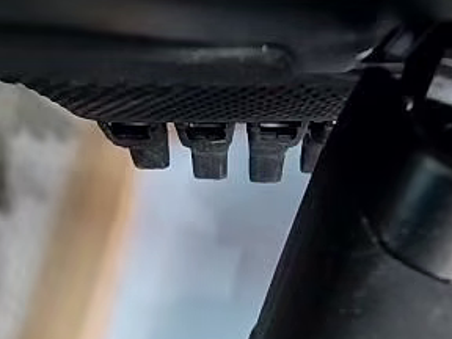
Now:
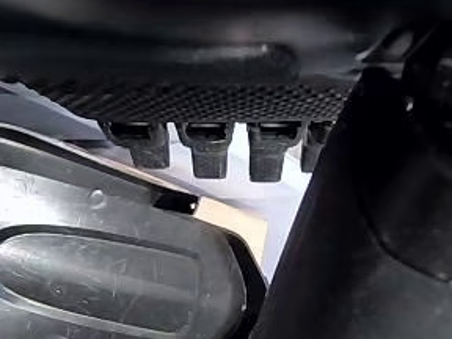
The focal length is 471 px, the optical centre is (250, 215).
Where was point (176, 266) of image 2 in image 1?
hidden
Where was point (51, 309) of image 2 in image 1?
hidden
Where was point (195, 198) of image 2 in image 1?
hidden
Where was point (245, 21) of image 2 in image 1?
on the gripper
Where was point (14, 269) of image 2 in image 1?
hidden
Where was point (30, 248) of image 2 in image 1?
hidden
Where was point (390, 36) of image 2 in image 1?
on the gripper
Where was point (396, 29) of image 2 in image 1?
on the gripper
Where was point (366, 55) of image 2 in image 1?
on the gripper
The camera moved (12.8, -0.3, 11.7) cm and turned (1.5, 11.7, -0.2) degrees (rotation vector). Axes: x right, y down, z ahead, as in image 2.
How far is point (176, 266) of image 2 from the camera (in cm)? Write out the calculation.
In image 1: hidden, so can't triangulate
Depth ≈ 36.3 cm
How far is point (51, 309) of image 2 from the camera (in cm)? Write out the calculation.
In image 1: hidden, so can't triangulate
Depth ≈ 29.1 cm
